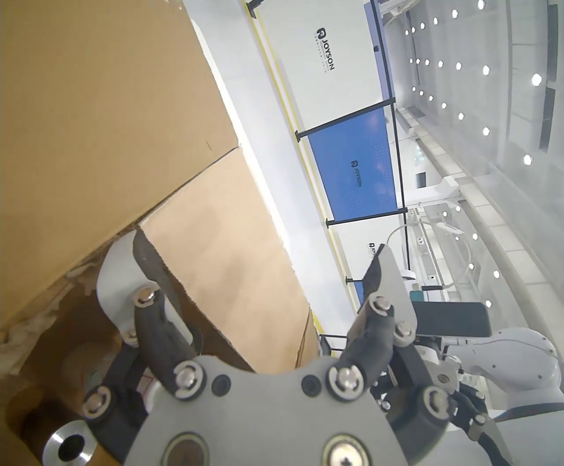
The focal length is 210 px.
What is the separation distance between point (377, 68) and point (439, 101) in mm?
4750

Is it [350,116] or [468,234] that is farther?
[468,234]

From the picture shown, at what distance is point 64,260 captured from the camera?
6.9cm

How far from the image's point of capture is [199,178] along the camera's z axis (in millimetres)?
132

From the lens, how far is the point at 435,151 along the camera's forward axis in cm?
522.3

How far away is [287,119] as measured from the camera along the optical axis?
2.590 m

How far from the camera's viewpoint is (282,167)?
90.57 inches

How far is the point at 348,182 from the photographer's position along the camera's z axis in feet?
9.718

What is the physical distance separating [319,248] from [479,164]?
4.980m

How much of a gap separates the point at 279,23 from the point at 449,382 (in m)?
2.930

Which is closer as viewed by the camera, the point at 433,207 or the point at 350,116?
the point at 350,116

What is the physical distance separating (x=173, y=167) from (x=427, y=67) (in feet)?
24.135

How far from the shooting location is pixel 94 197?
7.8cm

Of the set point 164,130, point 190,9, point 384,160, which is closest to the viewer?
point 164,130

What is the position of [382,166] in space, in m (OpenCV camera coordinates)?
(1.452, -0.906, 2.663)

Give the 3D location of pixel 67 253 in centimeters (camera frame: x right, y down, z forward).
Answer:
(-7.0, 0.6, 7.0)

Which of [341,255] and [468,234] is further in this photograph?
[468,234]

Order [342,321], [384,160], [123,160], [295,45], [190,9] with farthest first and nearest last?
1. [342,321]
2. [384,160]
3. [295,45]
4. [190,9]
5. [123,160]

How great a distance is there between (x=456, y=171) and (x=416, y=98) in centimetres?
220.1

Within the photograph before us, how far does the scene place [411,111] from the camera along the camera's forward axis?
216.63 inches

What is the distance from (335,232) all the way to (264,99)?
2.338 metres

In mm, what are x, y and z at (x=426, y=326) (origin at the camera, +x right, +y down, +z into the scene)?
(149, 85, 193)

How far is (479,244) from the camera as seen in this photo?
4457 millimetres
